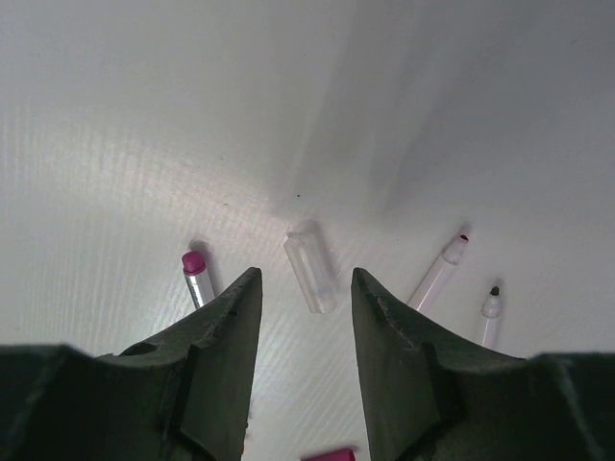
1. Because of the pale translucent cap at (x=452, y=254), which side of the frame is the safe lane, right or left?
Left.
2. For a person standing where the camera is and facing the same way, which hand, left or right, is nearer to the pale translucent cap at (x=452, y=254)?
Right.
